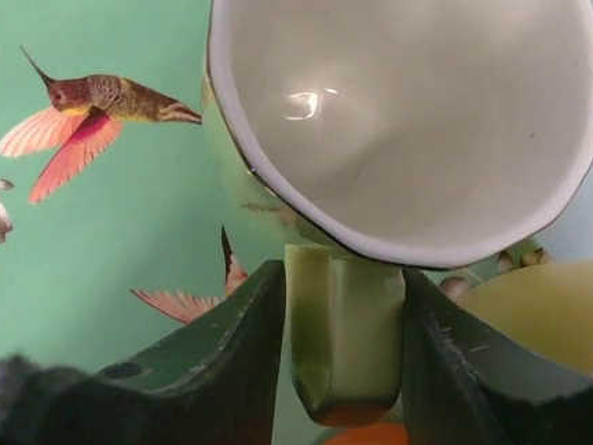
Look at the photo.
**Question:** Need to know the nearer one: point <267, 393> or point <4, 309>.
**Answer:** point <267, 393>

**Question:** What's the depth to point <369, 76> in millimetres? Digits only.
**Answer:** 168

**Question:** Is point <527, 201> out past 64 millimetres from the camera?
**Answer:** yes

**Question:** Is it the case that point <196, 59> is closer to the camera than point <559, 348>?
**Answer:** no

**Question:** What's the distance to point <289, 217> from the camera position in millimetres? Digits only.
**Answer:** 103

